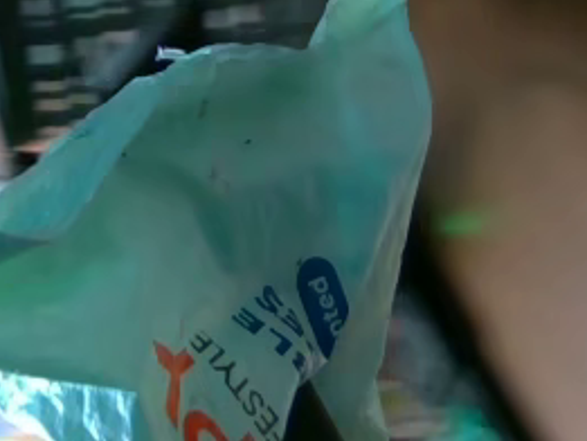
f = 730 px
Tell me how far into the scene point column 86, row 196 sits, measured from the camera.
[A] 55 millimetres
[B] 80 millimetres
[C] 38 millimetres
[B] 80 millimetres
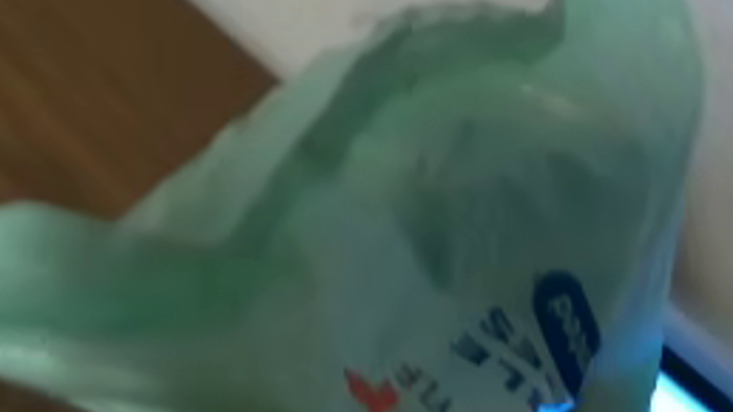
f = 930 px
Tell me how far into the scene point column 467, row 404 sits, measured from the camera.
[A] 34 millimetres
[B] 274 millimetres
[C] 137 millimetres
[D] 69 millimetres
[D] 69 millimetres
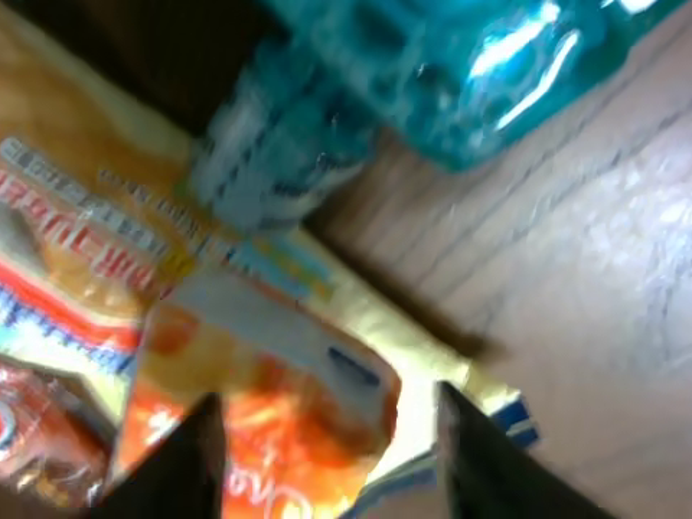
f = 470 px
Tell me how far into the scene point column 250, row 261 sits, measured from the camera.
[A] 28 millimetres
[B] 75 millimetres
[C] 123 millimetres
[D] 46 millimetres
[C] 123 millimetres
